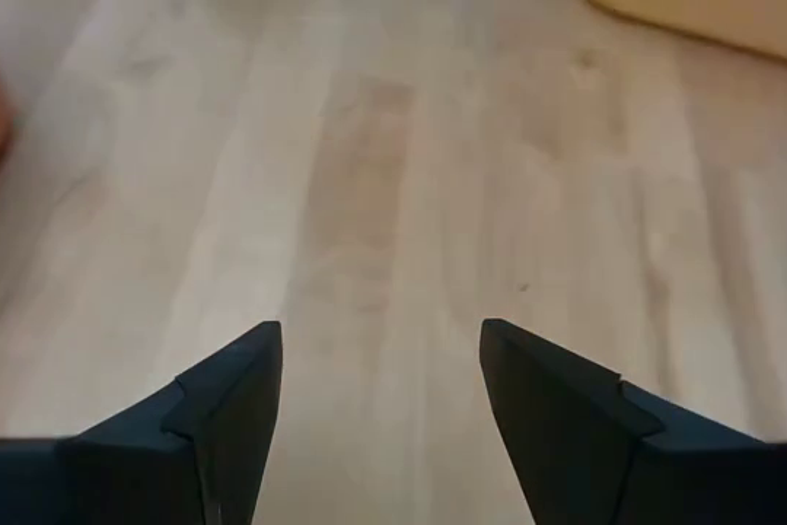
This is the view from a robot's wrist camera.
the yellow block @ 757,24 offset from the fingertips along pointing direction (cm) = 26.8
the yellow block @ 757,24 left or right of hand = right
